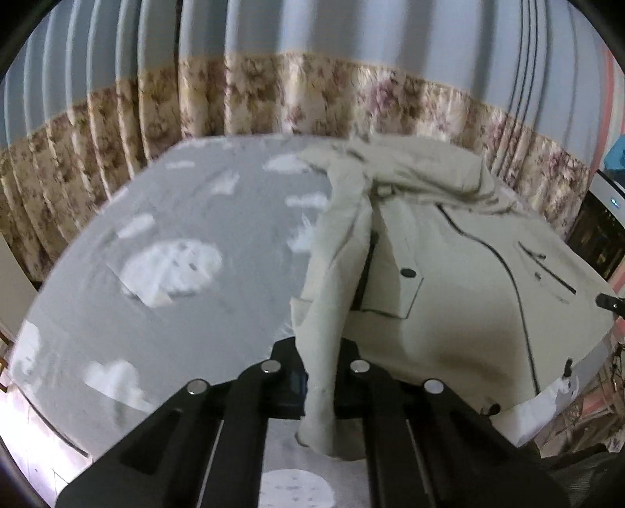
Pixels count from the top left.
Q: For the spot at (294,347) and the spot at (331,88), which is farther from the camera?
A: spot at (331,88)
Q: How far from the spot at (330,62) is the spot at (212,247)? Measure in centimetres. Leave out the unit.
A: 61.4
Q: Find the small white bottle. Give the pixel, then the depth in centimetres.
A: not in this picture
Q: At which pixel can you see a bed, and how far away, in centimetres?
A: (188,297), 19.2 centimeters
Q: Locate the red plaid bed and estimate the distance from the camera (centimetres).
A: no red plaid bed visible
